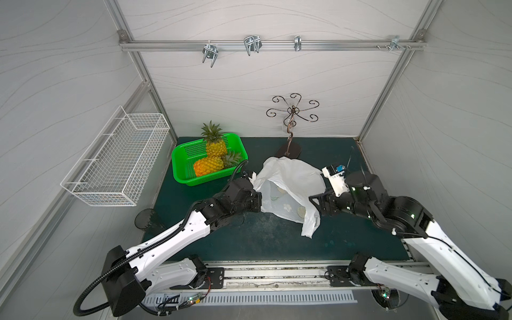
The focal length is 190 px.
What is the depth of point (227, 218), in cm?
54.4
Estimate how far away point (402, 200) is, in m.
0.43
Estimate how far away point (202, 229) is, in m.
0.49
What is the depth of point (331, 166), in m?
0.55
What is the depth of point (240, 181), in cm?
58.2
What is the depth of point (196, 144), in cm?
109.5
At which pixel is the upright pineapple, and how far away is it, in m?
(216, 147), 1.022 m
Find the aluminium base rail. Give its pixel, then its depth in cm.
(211, 274), 76.2 cm
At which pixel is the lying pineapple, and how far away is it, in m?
(203, 166), 0.966 m
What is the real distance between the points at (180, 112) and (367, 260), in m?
1.11
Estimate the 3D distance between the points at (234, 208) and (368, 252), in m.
0.50
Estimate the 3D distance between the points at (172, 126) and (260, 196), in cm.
79.7
